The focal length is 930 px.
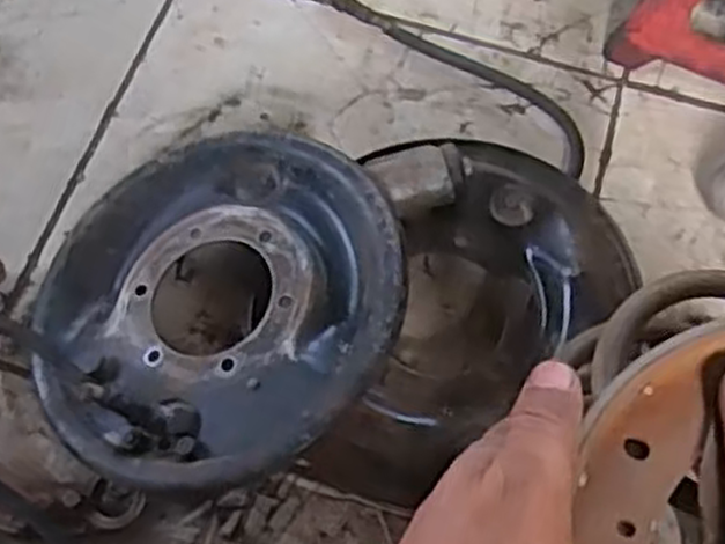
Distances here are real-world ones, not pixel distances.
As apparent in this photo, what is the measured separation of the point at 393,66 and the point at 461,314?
9.16 inches

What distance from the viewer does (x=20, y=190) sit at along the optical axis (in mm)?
726

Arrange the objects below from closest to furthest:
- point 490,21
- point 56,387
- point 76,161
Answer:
point 56,387 < point 76,161 < point 490,21

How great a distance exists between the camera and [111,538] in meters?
0.625

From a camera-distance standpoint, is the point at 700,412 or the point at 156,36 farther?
the point at 156,36

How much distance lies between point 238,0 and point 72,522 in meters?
0.465

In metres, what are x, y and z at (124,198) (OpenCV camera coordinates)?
(-0.184, -0.057, 0.705)

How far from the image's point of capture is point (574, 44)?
0.818m

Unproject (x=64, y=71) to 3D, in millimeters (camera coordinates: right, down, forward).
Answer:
(-256, -172, 779)

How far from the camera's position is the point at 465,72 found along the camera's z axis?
800 millimetres

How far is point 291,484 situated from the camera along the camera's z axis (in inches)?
25.96

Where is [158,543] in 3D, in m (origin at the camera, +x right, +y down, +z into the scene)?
(-0.140, 0.187, 0.636)

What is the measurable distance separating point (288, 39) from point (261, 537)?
0.419m

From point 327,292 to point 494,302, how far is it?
13.4cm

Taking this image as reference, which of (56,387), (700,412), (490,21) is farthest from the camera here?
(490,21)

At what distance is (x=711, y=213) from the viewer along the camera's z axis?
754 mm

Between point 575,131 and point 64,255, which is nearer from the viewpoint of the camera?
point 64,255

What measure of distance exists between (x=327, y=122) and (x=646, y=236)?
0.897 ft

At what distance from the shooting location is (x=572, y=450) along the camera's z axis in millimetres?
316

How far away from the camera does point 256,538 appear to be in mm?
643

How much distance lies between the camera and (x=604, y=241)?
67.1 cm

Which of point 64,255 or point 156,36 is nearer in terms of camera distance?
point 64,255

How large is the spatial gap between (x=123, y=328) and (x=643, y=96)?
475 mm
